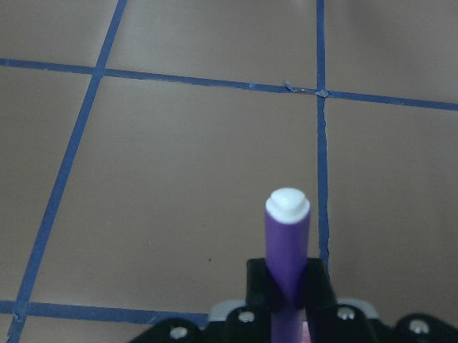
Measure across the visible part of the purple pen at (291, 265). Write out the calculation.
Actual size ≈ 1.4 cm
Endpoints: (267, 265), (305, 265)
Apparent size = 305 - 267 = 38 px
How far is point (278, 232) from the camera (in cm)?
12.8
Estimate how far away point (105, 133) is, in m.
0.383
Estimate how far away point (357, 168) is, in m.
0.388
